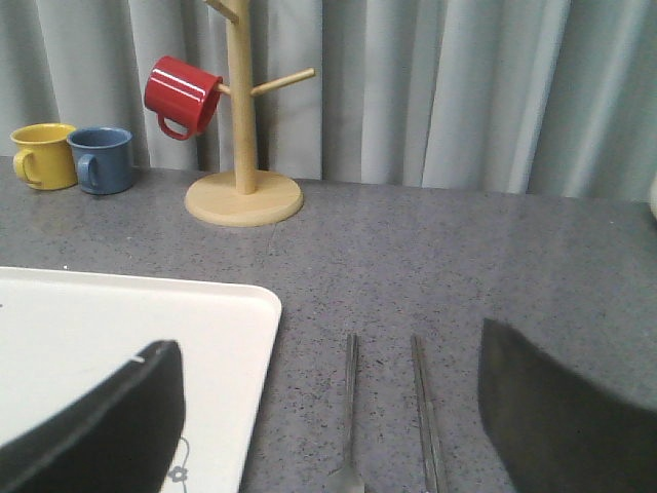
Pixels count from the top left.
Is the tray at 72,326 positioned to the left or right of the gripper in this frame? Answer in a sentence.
The side of the gripper that the tray at 72,326 is on is the left.
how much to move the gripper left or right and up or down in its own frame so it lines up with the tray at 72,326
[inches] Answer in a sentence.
To line the gripper up with the tray at 72,326 in its own frame, it should move 8.6 inches left and 6.0 inches down.
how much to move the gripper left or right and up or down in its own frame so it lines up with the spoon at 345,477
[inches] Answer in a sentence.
To center the spoon at 345,477 on the tool axis, the gripper moves 0.3 inches right and 7.3 inches down.
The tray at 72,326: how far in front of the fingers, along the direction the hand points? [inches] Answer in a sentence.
The approach-axis offset between the TCP and the tray at 72,326 is 10.9 inches.
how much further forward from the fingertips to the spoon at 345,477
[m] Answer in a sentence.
Along the gripper's pointing direction, the spoon at 345,477 lies ahead of the fingertips by 0.151 metres.
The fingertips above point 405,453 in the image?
Yes.
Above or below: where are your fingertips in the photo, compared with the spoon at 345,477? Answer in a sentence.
In the photo, the fingertips are above the spoon at 345,477.
